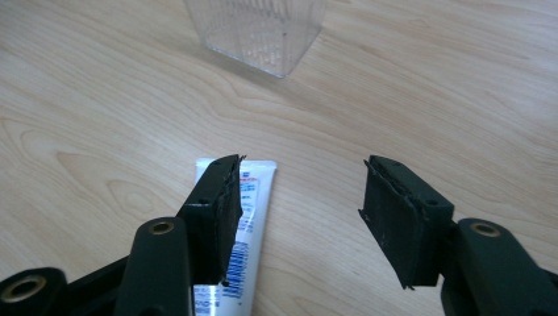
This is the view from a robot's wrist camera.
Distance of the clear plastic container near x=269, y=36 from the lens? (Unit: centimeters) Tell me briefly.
Estimated at 22.9 centimeters.

